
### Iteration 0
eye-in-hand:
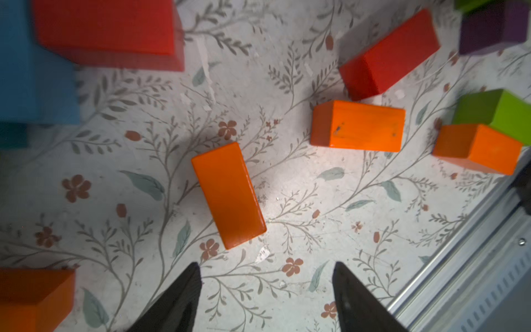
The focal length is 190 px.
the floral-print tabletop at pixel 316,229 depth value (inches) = 6.4

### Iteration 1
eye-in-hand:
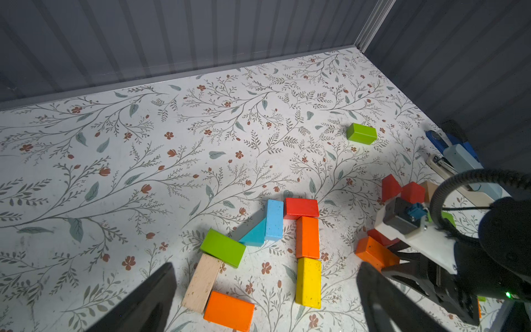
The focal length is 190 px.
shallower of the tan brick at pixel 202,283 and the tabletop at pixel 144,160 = tan brick

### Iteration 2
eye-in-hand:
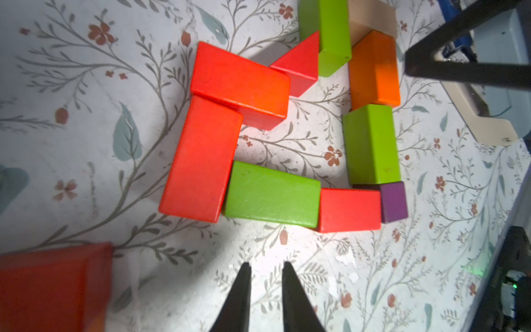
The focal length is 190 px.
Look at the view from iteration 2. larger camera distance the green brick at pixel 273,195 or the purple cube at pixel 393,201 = purple cube
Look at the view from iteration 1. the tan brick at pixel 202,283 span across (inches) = 1.2
